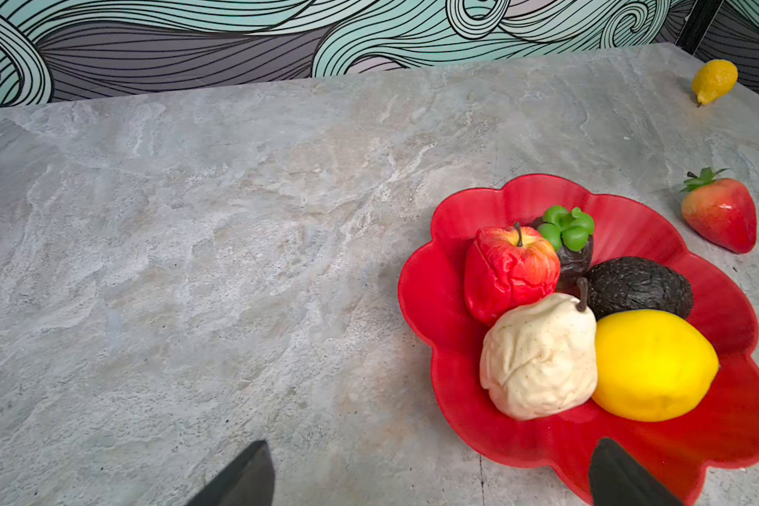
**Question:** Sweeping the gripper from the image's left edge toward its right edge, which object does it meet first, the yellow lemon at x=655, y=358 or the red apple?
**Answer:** the red apple

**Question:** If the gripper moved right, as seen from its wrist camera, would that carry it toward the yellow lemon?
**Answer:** yes

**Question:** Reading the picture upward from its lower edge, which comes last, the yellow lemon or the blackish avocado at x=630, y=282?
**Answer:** the blackish avocado

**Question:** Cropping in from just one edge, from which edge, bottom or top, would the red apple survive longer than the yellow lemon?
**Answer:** bottom

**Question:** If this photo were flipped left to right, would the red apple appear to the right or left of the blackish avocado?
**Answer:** right

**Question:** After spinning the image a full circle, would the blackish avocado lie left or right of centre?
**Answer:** right

